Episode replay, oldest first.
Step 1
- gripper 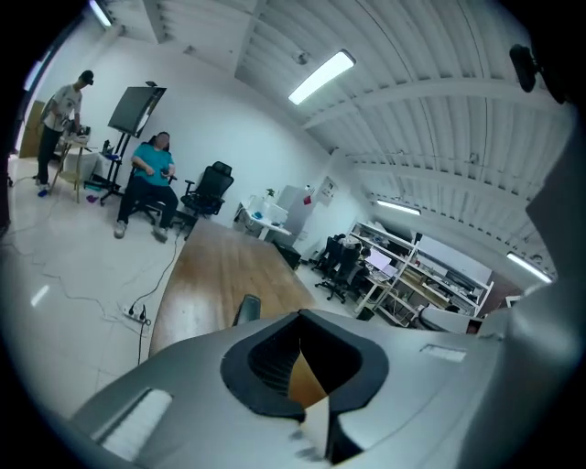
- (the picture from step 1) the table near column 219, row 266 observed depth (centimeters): 44
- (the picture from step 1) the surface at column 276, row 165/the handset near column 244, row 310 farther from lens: surface at column 276, row 165
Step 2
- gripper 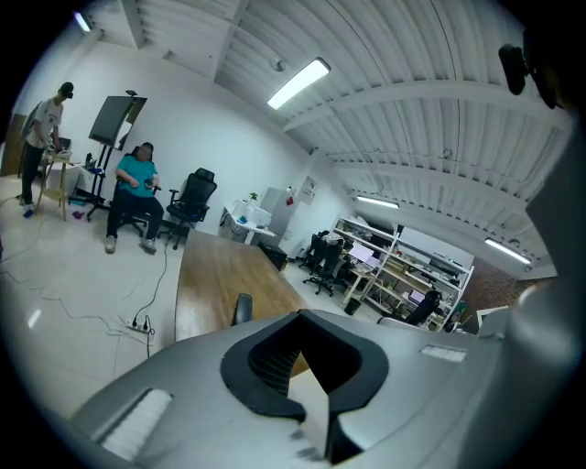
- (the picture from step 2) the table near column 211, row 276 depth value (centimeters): 48
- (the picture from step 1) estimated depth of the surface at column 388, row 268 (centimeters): 228
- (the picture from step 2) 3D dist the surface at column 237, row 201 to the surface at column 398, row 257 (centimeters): 318
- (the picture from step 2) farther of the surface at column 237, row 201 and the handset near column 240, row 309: surface at column 237, row 201
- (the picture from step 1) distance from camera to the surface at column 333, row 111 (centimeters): 152
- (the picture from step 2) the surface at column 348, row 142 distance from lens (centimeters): 205
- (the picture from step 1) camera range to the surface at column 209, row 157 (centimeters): 171
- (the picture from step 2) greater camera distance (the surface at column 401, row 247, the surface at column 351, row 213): surface at column 351, row 213
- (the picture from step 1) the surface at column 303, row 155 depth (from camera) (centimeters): 239
